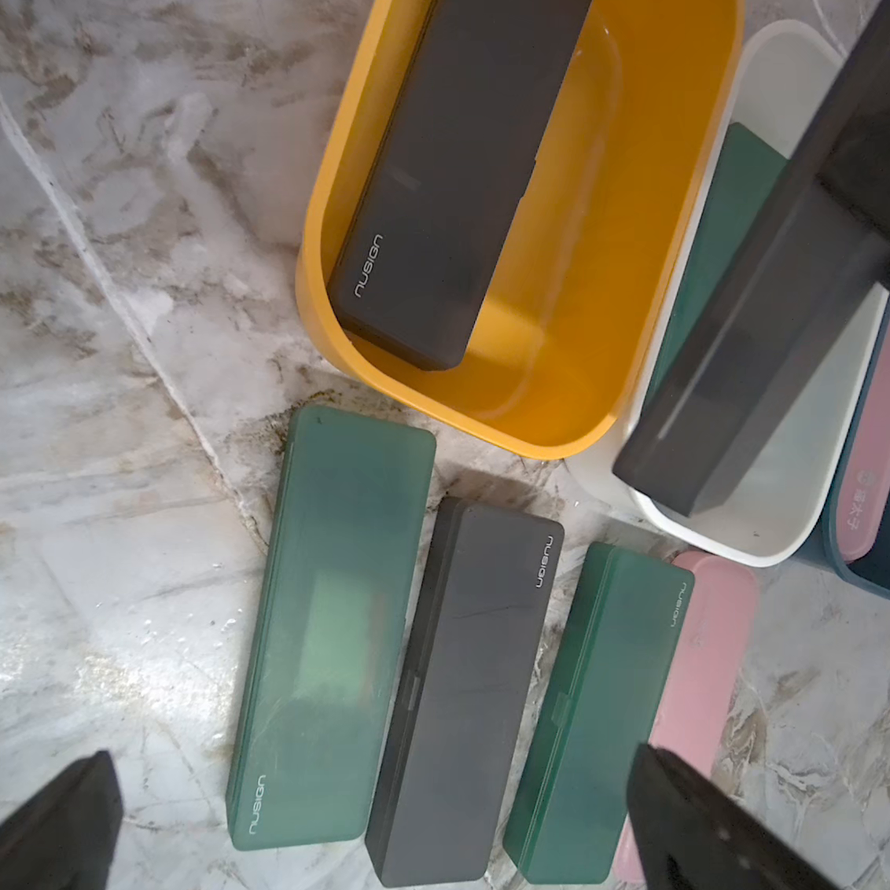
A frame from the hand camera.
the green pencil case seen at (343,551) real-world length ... 191 millimeters
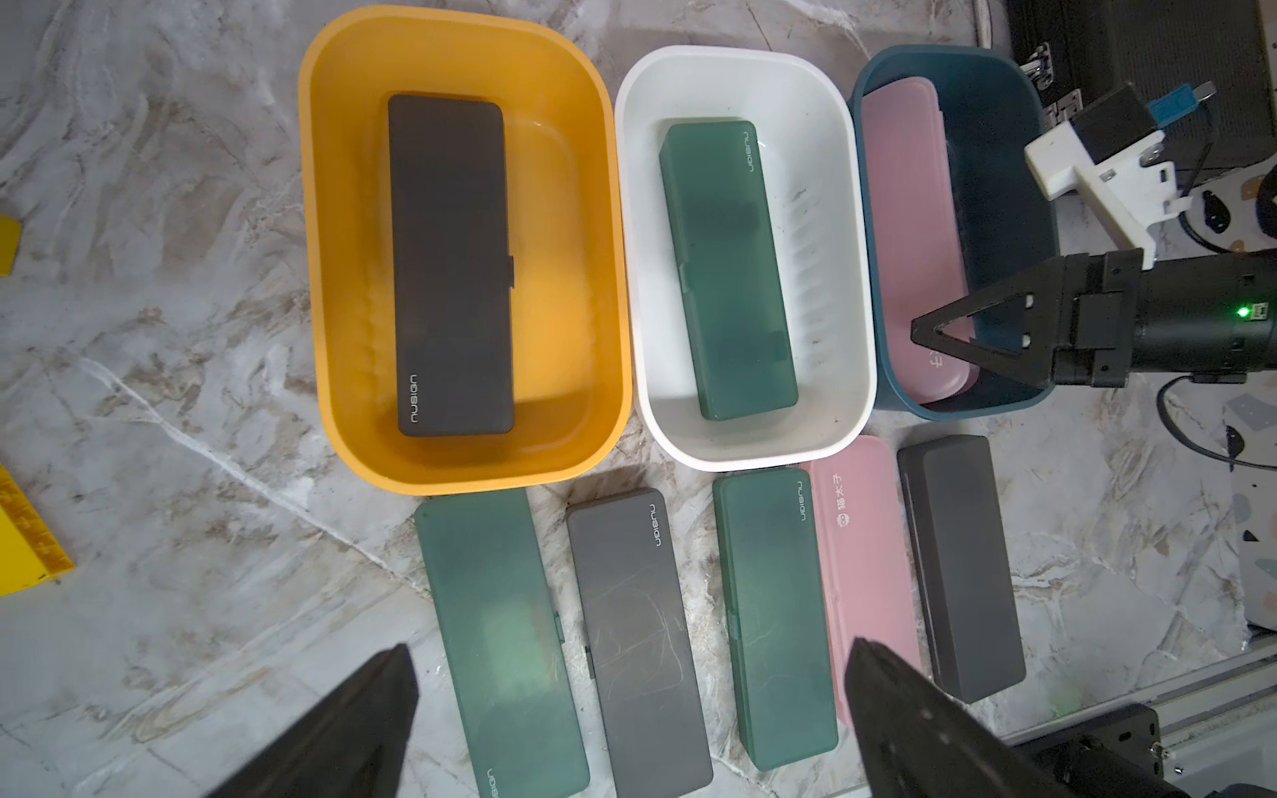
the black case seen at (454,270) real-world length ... 191 millimeters
